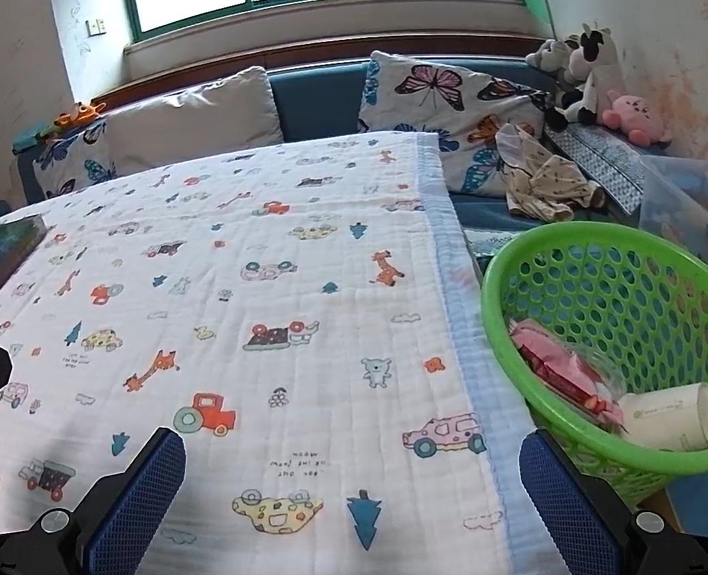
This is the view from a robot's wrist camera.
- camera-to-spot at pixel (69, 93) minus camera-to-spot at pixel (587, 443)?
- 4 feet
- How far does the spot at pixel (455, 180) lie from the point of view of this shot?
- 4 feet
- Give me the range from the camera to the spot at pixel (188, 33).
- 6 feet
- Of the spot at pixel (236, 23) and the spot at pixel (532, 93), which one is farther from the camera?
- the spot at pixel (236, 23)
